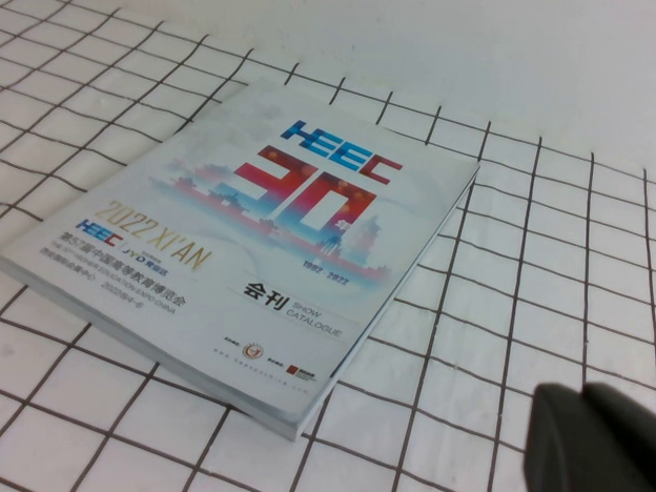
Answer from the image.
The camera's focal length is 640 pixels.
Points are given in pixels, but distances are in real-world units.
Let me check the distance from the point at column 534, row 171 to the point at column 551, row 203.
about 4.2 centimeters
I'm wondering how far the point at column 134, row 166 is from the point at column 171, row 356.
about 17.4 centimeters
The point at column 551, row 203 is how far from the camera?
about 53.4 centimeters
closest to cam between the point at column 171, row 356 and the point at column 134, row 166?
the point at column 171, row 356
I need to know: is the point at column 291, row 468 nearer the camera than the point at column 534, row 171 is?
yes
